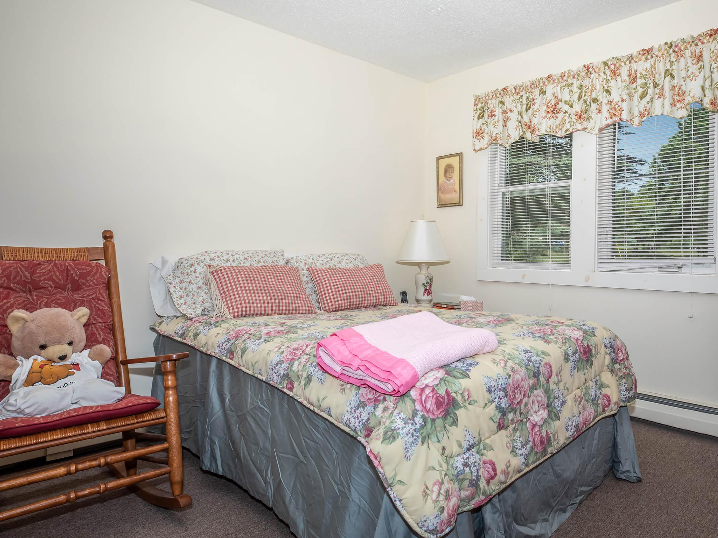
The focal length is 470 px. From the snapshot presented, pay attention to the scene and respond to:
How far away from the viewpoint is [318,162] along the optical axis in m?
3.50

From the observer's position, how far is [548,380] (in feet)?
5.56

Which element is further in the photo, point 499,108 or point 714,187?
point 499,108

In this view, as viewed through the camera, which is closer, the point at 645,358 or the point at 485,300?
the point at 645,358

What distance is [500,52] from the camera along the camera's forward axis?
140 inches

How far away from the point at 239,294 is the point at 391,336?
1.13 meters

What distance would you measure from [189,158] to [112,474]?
1.75m

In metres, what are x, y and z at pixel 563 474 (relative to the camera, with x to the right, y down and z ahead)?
(0.78, 0.79, 1.81)

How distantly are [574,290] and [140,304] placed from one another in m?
2.86

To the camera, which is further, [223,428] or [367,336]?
[223,428]

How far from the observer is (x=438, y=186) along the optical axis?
4.15m

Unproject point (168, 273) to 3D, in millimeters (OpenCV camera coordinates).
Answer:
(-1069, 27, 2661)

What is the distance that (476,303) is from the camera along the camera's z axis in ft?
11.3

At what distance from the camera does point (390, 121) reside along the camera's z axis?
13.0 feet

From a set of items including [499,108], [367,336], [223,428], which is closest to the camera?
[367,336]

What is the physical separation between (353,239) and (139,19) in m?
2.00

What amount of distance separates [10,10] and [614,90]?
3.40 metres

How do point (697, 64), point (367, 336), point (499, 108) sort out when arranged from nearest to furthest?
1. point (367, 336)
2. point (697, 64)
3. point (499, 108)

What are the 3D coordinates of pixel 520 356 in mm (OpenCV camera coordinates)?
(568, 307, 1654)

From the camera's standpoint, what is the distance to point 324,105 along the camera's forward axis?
352 cm

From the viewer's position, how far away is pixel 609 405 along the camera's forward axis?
199 centimetres

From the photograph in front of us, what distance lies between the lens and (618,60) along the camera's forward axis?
302 centimetres

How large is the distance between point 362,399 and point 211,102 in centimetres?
231
